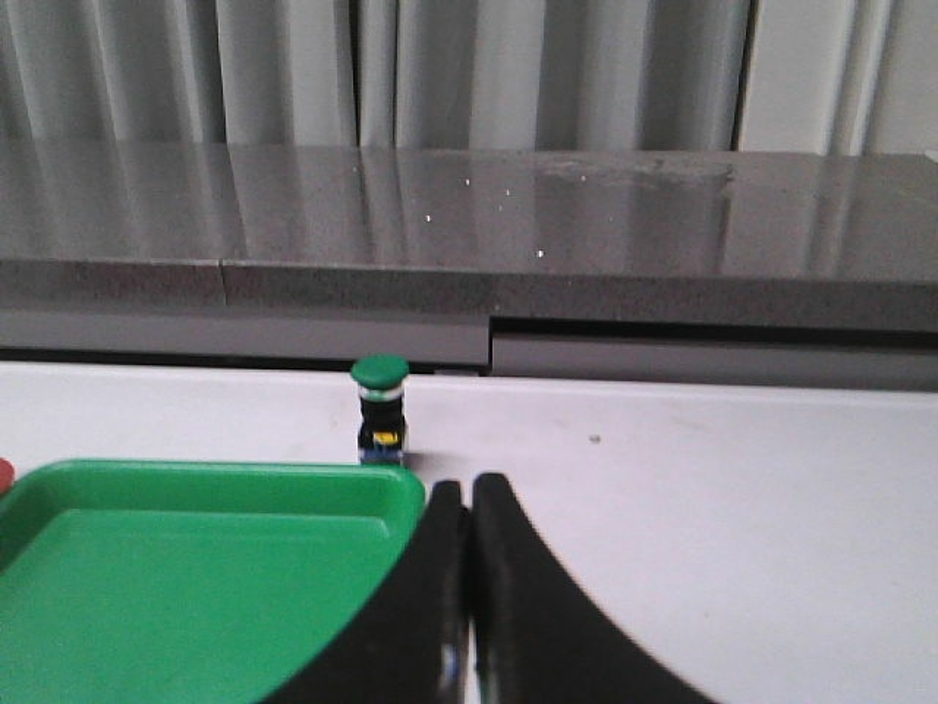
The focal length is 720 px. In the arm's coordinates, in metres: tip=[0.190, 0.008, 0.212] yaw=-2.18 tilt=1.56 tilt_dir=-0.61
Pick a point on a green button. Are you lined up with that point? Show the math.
Green button: at (378, 373)
Spot straight below the gripper: below the image
Gap right in the image ≈ -0.062 m
Gap up in the image ≈ 0.323 m
Image right, in the arm's axes = (cos(yaw), sin(yaw)) = (cos(-2.18), sin(-2.18)) = (-0.572, -0.820)
Image up, in the arm's axes = (-sin(yaw), cos(yaw)) = (0.820, -0.572)
Move = gap right × image right + gap up × image up = -0.062 × (-0.572, -0.820) + 0.323 × (0.820, -0.572) = (0.300, -0.134) m
New position = tip + move = (0.190, 0.008) + (0.300, -0.134) = (0.490, -0.126) m
Distance to move = √(0.300² + (-0.134)²) = 0.329 m
Lined up (within 0.02 m)? 0.329 ≥ 0.02, so no
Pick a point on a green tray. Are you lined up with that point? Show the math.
Green tray: at (161, 580)
Spot straight below the gripper: below the image
Gap right in the image ≈ -0.174 m
Gap up in the image ≈ 0.226 m
Image right, in the arm's axes = (cos(yaw), sin(yaw)) = (cos(-2.18), sin(-2.18)) = (-0.572, -0.820)
Image up, in the arm's axes = (-sin(yaw), cos(yaw)) = (0.820, -0.572)
Move = gap right × image right + gap up × image up = -0.174 × (-0.572, -0.820) + 0.226 × (0.820, -0.572) = (0.285, 0.013) m
New position = tip + move = (0.190, 0.008) + (0.285, 0.013) = (0.475, 0.021) m
Distance to move = √(0.285² + 0.013²) = 0.285 m
Lined up (within 0.02 m)? 0.285 ≥ 0.02, so no
